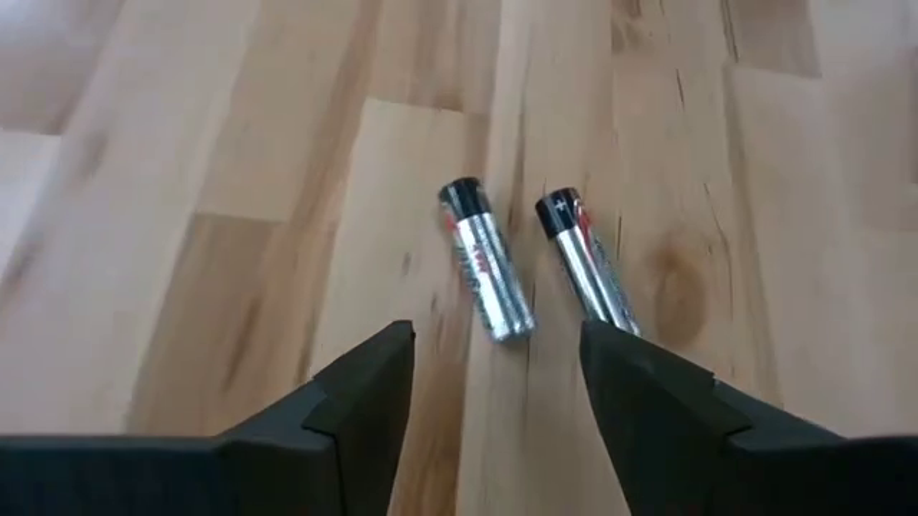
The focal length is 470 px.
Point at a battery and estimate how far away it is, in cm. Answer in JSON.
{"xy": [479, 245], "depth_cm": 13.4}
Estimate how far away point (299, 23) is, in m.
0.166
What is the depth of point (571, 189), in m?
0.143
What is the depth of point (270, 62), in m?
0.159
